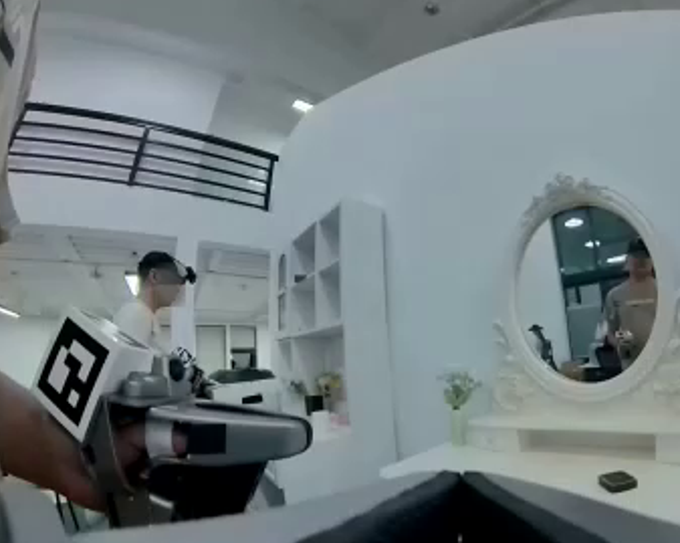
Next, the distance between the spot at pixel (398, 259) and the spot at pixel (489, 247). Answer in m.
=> Around 0.567 m.
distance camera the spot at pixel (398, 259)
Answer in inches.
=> Around 61.9 in.
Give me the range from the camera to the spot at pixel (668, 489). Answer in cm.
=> Around 24.8 cm.
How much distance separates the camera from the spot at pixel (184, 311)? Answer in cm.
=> Around 325.1 cm.
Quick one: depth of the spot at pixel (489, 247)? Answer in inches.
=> Around 42.2 in.
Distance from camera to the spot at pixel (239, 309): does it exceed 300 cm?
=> Yes.
